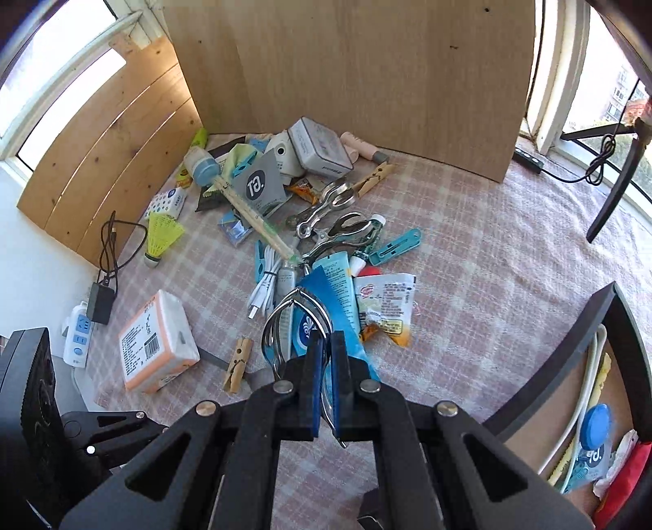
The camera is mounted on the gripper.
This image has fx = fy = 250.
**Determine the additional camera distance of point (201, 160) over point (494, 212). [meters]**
approx. 0.101 m

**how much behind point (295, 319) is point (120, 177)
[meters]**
approx. 0.106 m

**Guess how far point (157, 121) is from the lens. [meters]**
approx. 0.324 m

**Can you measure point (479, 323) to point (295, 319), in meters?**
approx. 0.159 m

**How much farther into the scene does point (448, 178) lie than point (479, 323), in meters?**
approx. 0.060 m

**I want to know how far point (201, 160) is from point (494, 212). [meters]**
approx. 0.395 m

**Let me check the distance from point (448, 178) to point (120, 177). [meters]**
approx. 0.511 m

